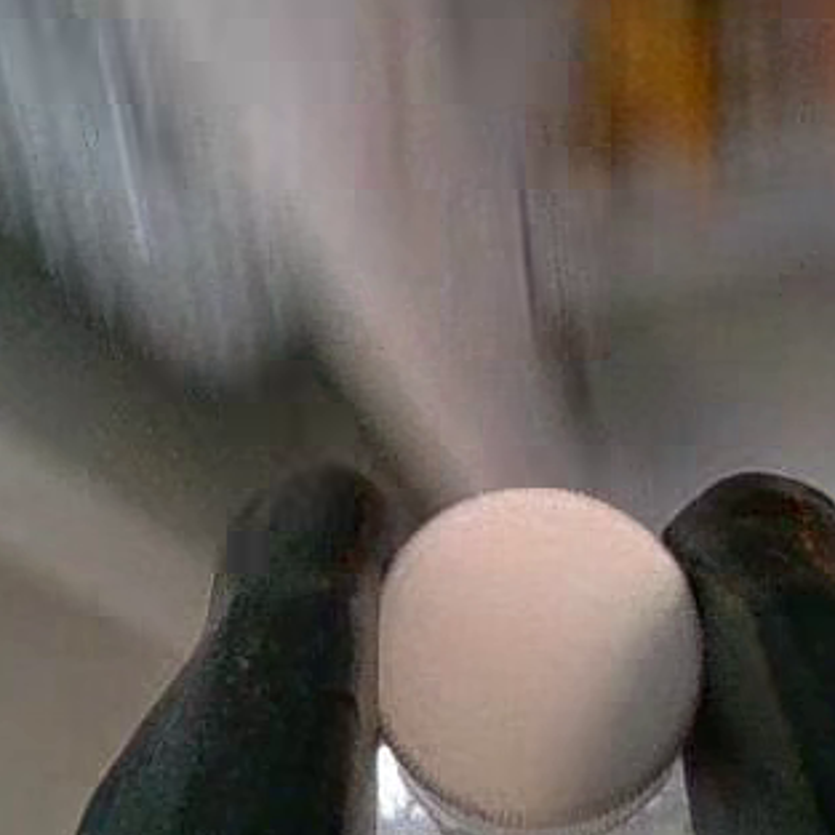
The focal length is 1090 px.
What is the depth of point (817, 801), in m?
0.063
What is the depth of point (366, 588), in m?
0.084
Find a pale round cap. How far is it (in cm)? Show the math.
Location: (537, 614)
Edge pixels: (538, 489), (538, 830)
Span in pixels = 830 − 489 = 341 px
Actual span ≈ 2.8 cm
Distance = focal length × actual span ÷ span in pixels = 1090 × 2.8 ÷ 341 = 9.0 cm
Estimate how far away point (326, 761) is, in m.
0.063
